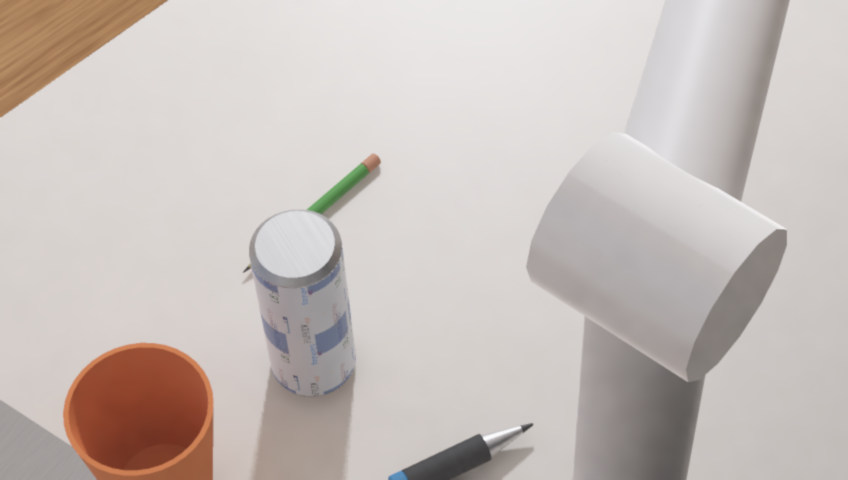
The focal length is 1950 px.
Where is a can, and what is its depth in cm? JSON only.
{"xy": [303, 301], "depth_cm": 110.0}
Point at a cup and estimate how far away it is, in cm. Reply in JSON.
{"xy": [142, 415], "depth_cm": 115.0}
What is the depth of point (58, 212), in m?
1.279
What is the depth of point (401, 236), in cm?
126.0
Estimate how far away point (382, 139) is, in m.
1.303
